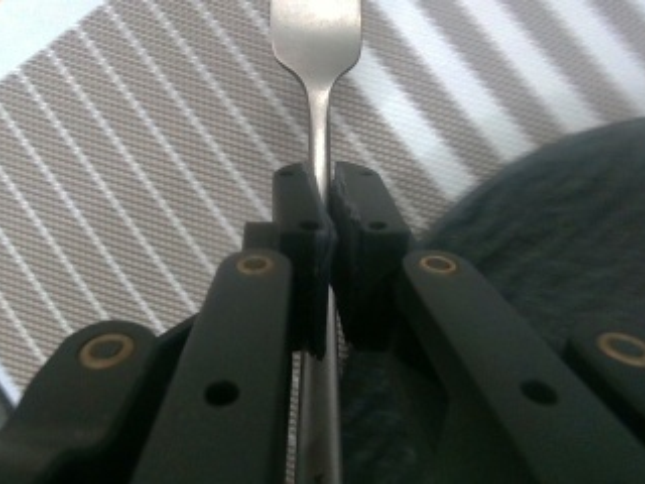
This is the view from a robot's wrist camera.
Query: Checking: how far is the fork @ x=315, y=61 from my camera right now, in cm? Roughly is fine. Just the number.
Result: 12
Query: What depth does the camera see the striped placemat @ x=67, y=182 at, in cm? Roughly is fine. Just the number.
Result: 14
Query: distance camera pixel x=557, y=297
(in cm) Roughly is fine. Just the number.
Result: 13
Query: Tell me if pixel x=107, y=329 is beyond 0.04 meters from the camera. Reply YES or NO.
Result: YES
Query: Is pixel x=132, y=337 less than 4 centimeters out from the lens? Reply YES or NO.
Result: NO
